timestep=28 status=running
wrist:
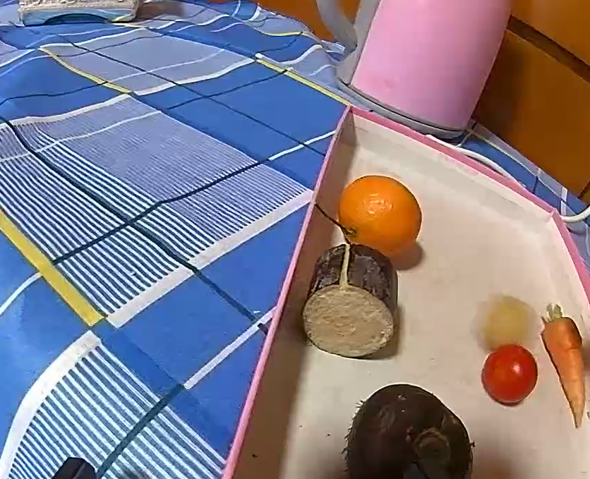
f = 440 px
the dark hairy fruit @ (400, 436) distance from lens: 12.0 centimeters
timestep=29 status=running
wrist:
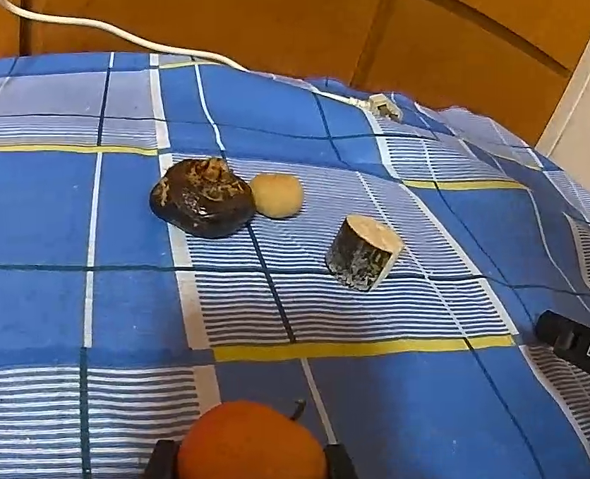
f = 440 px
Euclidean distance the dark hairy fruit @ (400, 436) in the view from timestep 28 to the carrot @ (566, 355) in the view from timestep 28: 14.1 centimeters
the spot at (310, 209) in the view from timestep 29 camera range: 25.4 centimeters
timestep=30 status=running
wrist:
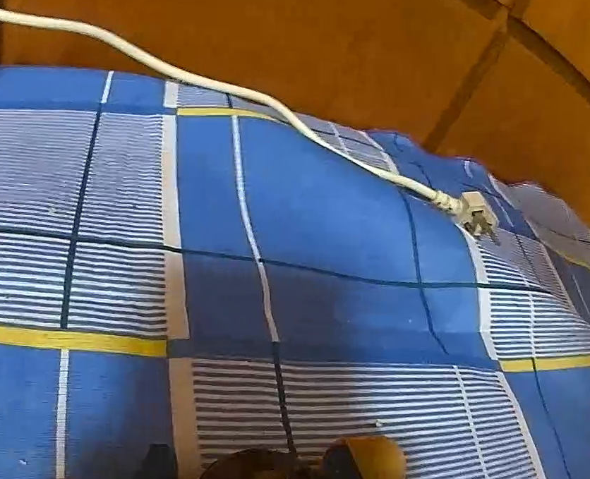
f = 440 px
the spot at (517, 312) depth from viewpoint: 23.6 centimeters
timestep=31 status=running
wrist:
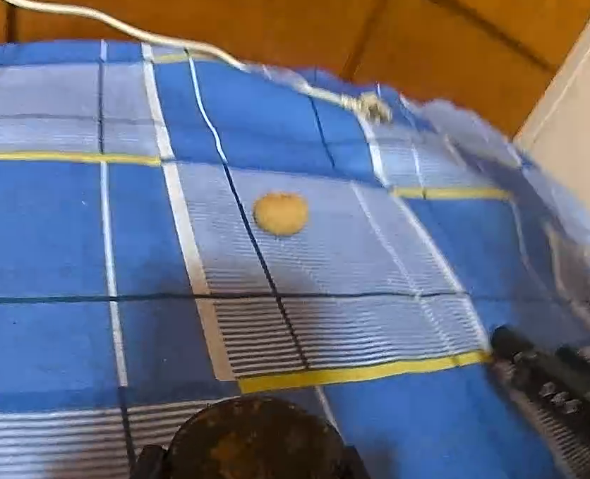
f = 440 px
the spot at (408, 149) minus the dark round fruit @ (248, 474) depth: 28.0 centimeters
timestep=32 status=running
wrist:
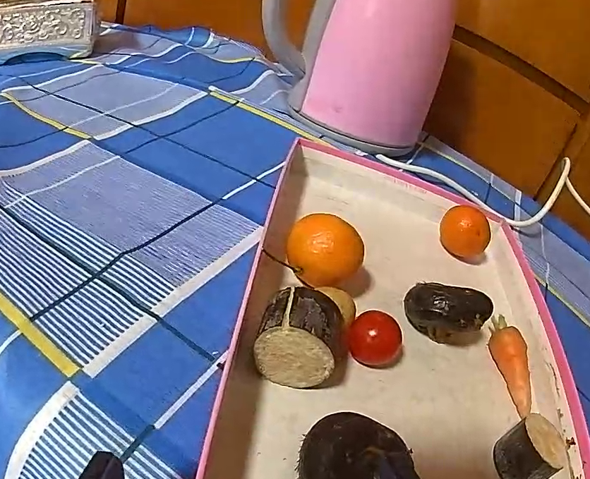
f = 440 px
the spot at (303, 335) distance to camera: 16.5 centimeters
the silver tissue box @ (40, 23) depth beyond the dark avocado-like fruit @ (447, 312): 24.9 centimeters
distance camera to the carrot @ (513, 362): 22.4 centimeters
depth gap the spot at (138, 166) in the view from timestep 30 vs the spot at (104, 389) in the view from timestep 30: 8.8 centimeters
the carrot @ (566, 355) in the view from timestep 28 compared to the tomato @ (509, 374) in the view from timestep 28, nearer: the tomato
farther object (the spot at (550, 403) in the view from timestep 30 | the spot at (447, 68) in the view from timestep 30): the spot at (447, 68) in the view from timestep 30
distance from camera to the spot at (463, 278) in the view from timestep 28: 23.8 centimeters
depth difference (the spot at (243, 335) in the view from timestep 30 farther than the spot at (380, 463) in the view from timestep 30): 3.4 centimeters
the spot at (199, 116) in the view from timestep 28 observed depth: 30.9 centimeters
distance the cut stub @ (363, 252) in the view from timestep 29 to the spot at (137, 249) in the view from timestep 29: 10.1 centimeters
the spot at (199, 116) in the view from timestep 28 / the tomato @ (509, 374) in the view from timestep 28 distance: 26.1 centimeters
